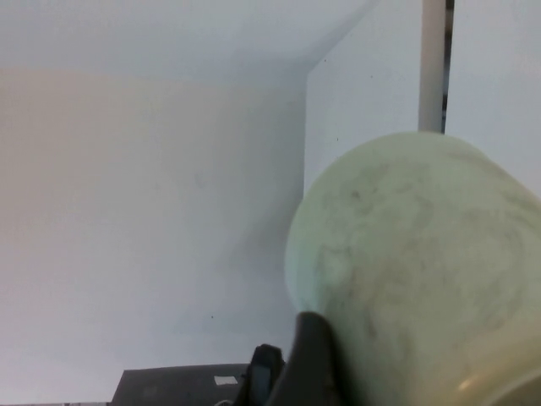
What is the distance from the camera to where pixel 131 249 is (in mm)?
1084

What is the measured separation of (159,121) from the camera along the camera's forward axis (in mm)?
1061

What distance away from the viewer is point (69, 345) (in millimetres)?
1075

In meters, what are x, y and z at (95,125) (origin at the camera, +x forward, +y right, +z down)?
(1.024, -0.343, -0.176)

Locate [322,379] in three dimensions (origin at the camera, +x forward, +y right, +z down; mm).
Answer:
(86, 9, 28)

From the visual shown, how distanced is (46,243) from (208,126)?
402 millimetres

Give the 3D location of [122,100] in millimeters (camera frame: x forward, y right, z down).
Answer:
(1034, -294, -228)

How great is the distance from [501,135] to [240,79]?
63.5 cm

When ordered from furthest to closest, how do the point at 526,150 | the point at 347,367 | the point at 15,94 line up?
1. the point at 15,94
2. the point at 526,150
3. the point at 347,367

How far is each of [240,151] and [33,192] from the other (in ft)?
1.381

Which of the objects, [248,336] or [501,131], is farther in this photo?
[248,336]

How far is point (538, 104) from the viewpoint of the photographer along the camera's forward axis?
0.472m

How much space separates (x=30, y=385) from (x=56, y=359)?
0.070 m

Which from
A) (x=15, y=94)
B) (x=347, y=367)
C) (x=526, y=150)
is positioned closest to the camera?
(x=347, y=367)

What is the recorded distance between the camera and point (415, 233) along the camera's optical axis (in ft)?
0.345

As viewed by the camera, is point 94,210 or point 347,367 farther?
point 94,210

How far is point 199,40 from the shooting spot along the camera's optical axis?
866mm

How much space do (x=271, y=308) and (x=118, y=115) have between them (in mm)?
539

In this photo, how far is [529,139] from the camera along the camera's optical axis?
478 millimetres

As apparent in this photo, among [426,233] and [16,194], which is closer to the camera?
[426,233]

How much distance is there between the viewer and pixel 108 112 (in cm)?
102.8

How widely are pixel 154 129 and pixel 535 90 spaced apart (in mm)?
760

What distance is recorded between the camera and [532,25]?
481 millimetres
